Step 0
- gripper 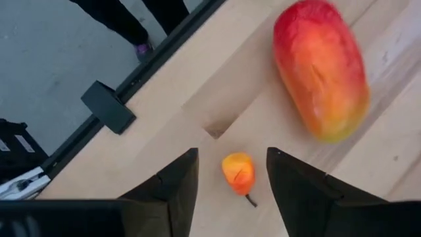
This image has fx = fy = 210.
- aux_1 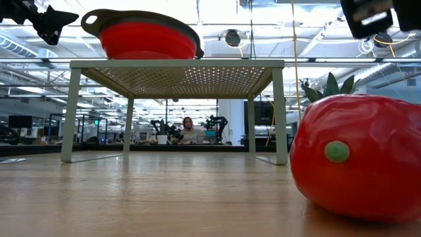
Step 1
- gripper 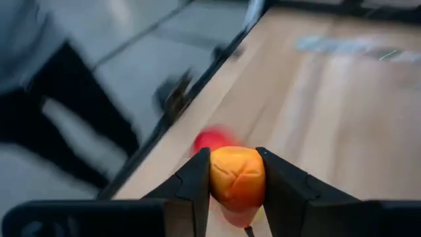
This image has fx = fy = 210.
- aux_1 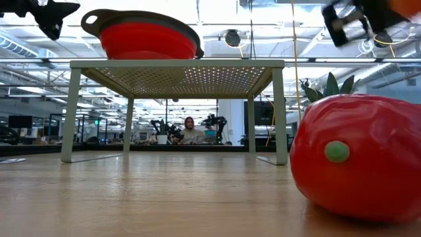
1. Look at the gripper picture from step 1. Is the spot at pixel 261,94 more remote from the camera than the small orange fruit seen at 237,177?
yep
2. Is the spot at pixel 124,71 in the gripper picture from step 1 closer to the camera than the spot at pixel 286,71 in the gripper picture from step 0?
nope
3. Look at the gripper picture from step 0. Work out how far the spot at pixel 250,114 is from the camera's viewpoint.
20.1 cm
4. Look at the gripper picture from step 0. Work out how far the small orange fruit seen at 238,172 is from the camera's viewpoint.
16.7 cm
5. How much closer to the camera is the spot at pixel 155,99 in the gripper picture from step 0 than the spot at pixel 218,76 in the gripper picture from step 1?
18.1 cm
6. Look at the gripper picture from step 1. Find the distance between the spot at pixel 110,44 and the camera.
220.9 cm
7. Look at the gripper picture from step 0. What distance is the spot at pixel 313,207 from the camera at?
6.5 cm
